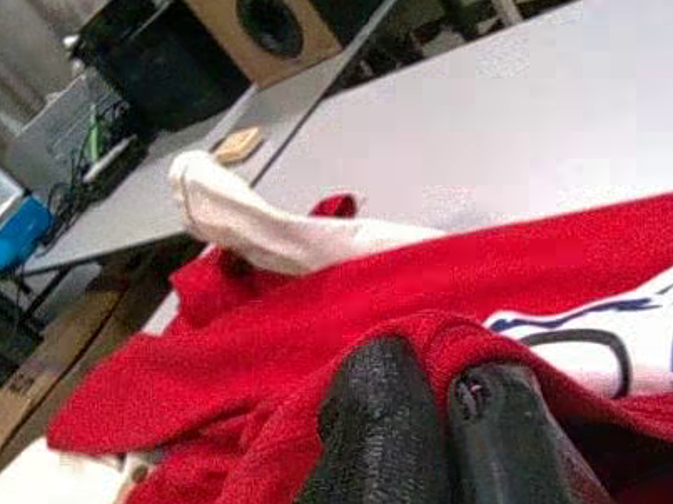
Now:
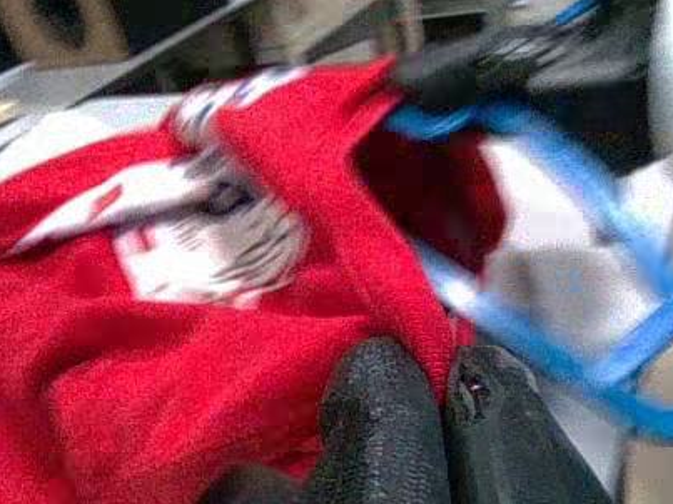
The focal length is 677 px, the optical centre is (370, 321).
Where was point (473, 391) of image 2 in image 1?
on the gripper
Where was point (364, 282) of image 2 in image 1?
moved
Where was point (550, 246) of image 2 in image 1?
out of view
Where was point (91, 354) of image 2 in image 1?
hidden
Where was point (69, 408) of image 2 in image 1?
hidden
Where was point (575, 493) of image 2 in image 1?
on the gripper
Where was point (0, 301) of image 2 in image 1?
hidden
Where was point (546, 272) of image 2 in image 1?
out of view
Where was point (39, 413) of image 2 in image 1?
hidden
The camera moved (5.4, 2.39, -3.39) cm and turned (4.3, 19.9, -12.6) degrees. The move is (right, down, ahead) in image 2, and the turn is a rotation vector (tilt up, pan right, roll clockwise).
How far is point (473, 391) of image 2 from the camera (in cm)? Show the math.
In image 1: it moves with the camera, so can't triangulate
Estimated depth ≈ 7.9 cm
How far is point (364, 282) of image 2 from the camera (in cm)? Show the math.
In image 1: it moved, so can't triangulate
Estimated depth ≈ 10.8 cm
